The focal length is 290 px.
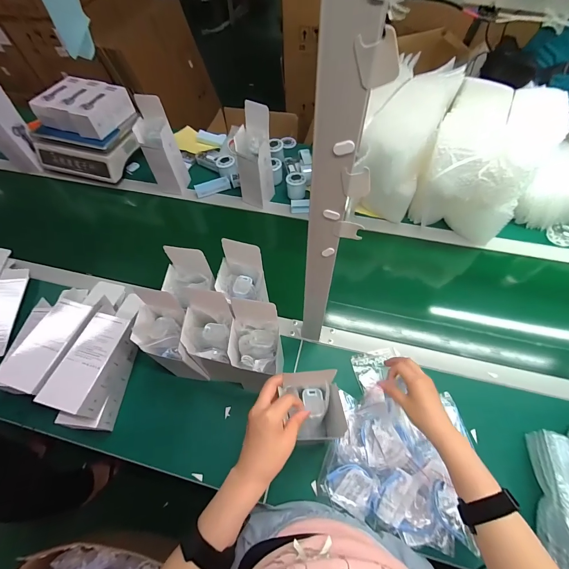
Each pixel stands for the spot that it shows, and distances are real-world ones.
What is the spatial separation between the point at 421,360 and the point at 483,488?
27.2 cm

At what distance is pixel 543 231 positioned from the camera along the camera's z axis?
0.762 metres

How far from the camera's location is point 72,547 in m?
0.767

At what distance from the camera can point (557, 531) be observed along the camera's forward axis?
1.398 ft

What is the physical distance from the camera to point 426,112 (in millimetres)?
636

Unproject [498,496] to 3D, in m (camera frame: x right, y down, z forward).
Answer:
(0.259, 0.257, 0.357)

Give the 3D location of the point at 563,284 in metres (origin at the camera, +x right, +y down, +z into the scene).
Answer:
(0.829, 0.001, 0.874)

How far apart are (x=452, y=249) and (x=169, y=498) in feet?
4.224

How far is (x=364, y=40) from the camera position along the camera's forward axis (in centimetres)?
18.6

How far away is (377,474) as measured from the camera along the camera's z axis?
1.585ft

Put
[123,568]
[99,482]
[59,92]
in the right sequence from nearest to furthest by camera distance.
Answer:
[123,568], [59,92], [99,482]

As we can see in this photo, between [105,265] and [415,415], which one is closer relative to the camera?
[415,415]

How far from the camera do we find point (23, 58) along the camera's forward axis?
1.465 meters

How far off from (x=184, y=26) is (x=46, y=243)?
1.597m

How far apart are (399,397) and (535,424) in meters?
0.287

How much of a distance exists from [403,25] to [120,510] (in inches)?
95.91

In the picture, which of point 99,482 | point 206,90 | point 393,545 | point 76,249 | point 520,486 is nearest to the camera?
point 393,545

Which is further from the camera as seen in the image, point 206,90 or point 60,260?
point 206,90

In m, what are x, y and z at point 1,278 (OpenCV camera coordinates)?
(-0.683, -0.014, 0.711)

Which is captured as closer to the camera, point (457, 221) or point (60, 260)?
point (457, 221)

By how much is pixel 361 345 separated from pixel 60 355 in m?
0.560

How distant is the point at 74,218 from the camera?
3.779ft

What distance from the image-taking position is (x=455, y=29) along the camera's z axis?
4.532 ft
